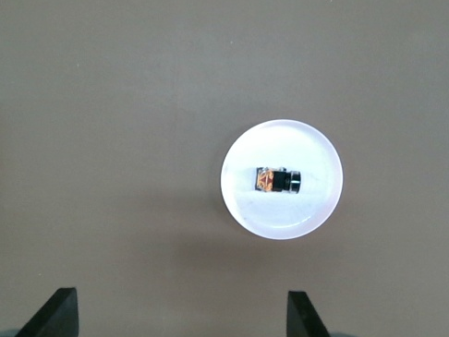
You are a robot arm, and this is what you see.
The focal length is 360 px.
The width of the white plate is 0.19 metres.
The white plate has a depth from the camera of 0.55 metres.
